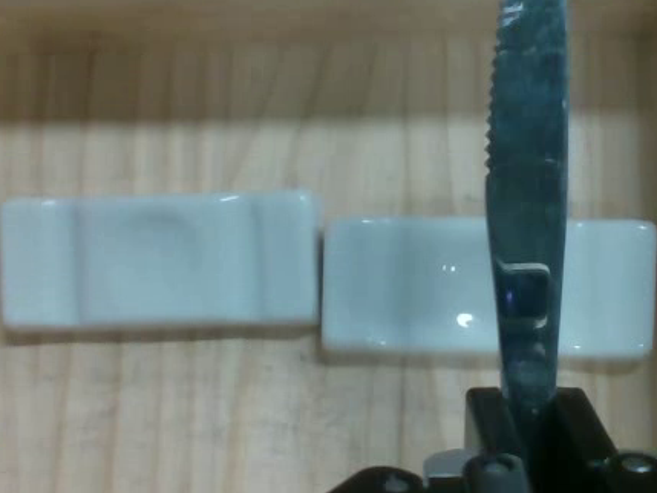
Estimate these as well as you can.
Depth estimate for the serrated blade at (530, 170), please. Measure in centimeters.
17 centimeters
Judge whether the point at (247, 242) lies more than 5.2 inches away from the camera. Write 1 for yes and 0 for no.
1
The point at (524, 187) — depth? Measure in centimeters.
17 centimeters
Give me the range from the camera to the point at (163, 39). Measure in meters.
0.34 meters
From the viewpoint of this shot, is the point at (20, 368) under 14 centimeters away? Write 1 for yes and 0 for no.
0
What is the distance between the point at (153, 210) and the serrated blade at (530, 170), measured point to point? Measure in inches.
7 inches
